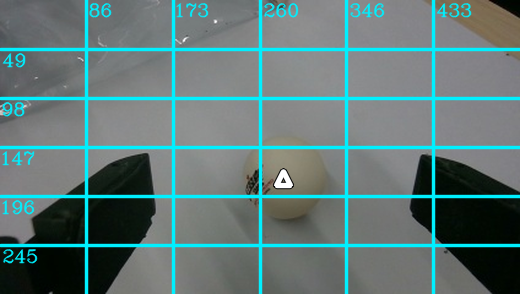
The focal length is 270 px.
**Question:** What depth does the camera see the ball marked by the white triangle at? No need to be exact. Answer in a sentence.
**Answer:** The camera is 11 cm from the ball marked by the white triangle.

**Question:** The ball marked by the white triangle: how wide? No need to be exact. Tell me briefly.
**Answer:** Best guess: 4 cm.

